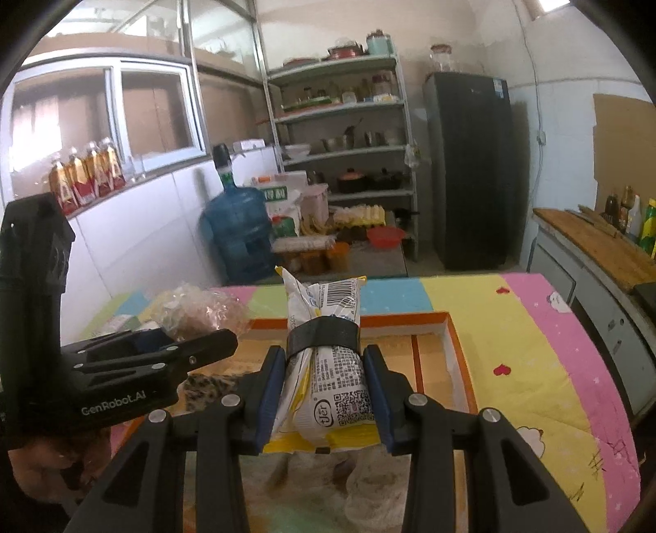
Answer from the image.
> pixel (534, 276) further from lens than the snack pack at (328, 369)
yes
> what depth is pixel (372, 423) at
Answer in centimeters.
9.5 cm
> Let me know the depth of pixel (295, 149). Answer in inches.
66.6 in
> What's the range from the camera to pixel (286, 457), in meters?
0.142 m
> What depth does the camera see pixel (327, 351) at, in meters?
0.112 m
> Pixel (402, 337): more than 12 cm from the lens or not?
yes
